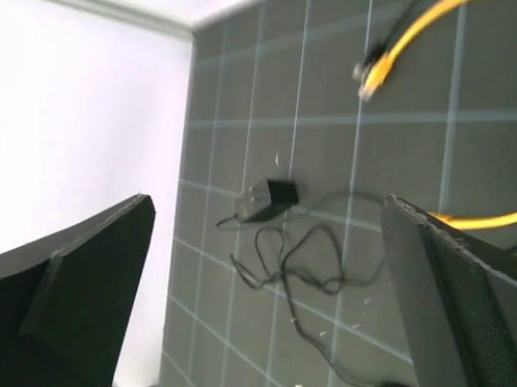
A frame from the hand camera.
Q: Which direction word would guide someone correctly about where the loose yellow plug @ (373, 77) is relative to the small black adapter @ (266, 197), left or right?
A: right
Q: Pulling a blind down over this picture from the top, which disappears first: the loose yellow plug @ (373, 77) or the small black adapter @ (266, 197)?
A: the loose yellow plug
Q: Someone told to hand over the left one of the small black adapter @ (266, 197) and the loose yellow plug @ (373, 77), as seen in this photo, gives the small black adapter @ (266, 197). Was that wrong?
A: no
